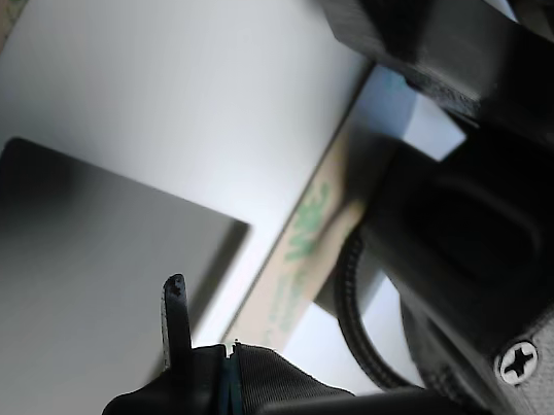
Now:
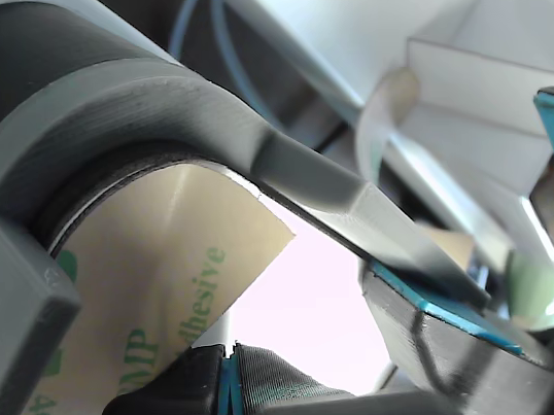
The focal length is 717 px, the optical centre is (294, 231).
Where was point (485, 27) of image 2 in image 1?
out of view
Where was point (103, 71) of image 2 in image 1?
out of view
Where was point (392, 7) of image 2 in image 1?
out of view
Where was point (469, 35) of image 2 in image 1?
out of view
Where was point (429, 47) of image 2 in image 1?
out of view
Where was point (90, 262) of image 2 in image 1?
out of view
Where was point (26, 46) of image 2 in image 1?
out of view
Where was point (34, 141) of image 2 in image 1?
out of view
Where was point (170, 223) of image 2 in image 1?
out of view
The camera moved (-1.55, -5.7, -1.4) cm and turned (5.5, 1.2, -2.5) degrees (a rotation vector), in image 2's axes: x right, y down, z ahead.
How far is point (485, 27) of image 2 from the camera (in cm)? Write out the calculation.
In image 1: out of view, so can't triangulate
Depth by eye ≈ 33.1 cm
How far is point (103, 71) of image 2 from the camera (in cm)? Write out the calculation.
In image 1: out of view, so can't triangulate
Depth by eye ≈ 9.9 cm
